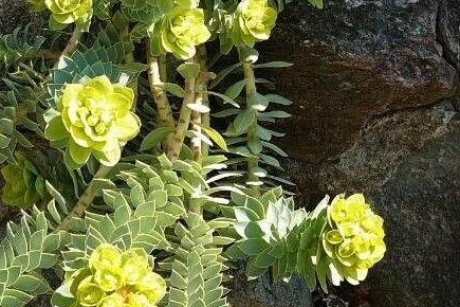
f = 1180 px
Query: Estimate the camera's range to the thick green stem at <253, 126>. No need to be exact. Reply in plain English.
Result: Relative to the camera, the thick green stem at <253, 126> sits at a depth of 94 centimeters.
